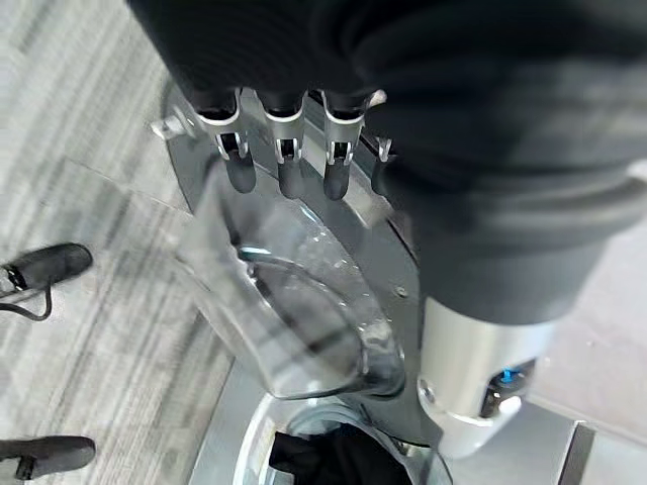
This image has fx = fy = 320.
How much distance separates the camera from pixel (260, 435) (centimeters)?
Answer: Approximately 60.4 centimeters.
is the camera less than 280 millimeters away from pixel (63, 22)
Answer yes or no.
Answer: No.
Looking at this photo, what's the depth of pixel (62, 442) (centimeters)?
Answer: Approximately 59.7 centimeters.
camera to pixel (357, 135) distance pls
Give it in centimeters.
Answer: Approximately 14.6 centimeters.
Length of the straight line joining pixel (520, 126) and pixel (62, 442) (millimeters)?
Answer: Approximately 850 millimeters.
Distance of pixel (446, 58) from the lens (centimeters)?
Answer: Approximately 4.6 centimeters.
